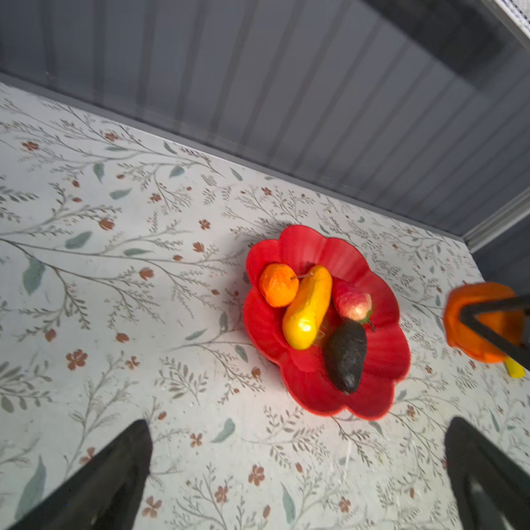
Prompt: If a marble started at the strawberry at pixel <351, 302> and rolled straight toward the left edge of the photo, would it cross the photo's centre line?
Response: yes

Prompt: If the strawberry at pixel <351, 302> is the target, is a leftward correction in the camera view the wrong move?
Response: yes

